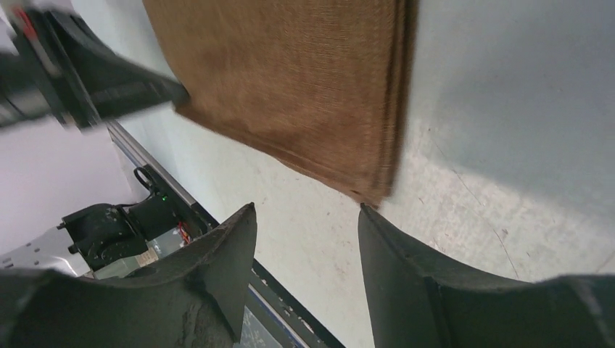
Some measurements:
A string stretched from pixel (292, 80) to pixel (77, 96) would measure 20.0 cm.
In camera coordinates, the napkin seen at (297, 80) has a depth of 19.1 cm.
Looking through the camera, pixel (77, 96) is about 26.3 cm away.
